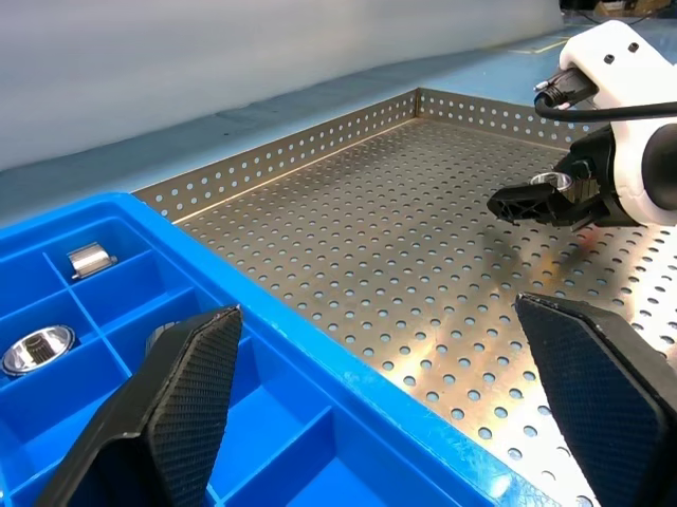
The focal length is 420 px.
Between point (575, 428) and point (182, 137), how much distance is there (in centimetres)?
54.8

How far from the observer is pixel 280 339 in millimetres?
175

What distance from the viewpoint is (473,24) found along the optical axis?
857 mm

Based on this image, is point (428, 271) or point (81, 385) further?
point (428, 271)

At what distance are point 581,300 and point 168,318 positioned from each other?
25.1cm

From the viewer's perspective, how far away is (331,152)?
0.48 metres

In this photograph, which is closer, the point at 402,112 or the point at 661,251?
the point at 661,251

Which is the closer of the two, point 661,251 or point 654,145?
point 654,145

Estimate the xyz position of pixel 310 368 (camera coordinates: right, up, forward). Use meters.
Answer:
(-0.011, -0.045, 0.167)

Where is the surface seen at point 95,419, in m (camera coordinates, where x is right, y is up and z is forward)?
(-0.037, -0.025, 0.063)

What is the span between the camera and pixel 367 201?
0.38 meters

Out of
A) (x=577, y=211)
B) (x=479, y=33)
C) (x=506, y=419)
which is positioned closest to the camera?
(x=506, y=419)

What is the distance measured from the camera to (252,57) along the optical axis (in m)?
0.61

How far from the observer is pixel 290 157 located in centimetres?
44.3

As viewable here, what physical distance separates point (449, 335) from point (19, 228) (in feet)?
0.90

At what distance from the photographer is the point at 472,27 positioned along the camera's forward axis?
0.86m

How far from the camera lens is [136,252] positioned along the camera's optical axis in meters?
0.28

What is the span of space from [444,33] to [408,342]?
784 mm

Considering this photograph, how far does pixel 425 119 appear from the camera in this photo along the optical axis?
21.45 inches

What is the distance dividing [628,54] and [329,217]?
0.741ft

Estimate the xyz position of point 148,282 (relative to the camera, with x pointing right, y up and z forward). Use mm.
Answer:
(-122, -17, 267)

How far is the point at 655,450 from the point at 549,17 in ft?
3.96

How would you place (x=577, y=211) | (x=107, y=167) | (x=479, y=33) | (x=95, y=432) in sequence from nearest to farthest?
(x=95, y=432)
(x=577, y=211)
(x=107, y=167)
(x=479, y=33)
